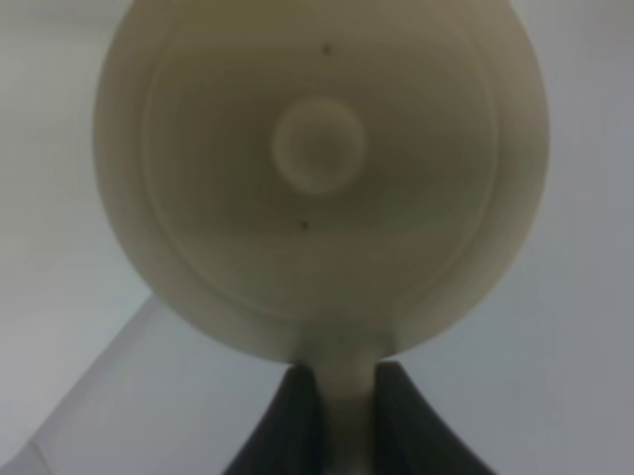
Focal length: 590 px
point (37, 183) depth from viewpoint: 23.5 cm
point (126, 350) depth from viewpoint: 45.8 cm
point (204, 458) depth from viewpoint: 42.4 cm
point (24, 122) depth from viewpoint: 20.3 cm
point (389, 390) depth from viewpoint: 10.1 cm
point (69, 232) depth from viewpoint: 28.1 cm
